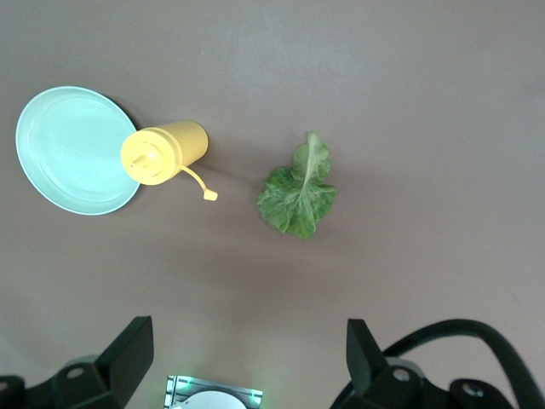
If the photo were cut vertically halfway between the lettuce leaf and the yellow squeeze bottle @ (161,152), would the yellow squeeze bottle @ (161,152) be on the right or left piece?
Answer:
left
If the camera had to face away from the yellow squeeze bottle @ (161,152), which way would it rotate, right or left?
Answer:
right
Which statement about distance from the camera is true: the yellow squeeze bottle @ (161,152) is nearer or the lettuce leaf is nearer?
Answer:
the yellow squeeze bottle is nearer
